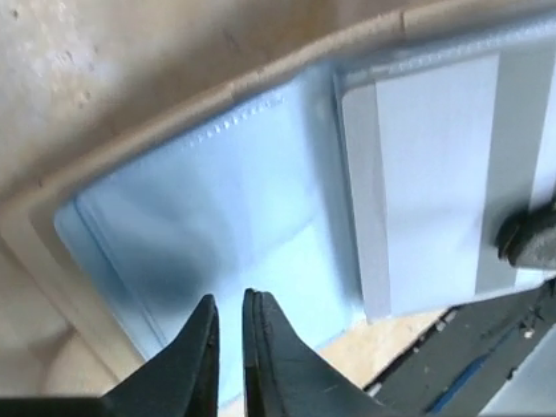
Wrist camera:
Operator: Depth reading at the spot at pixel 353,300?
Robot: The depth is 18.8cm.
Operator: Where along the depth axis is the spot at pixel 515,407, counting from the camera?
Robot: It's about 45.3cm away.
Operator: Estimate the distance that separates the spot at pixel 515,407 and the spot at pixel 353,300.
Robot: I get 33.4cm.
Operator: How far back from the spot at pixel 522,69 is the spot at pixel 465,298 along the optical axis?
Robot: The spot at pixel 465,298 is farther by 5.0cm.
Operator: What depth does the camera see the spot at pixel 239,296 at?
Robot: It's roughly 16.4cm from the lens.
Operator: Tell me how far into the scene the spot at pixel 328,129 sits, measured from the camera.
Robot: 14.7cm or so.
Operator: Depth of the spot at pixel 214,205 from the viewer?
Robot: I'd say 14.4cm.
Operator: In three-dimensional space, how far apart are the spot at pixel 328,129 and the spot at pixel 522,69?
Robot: Just about 4.6cm.
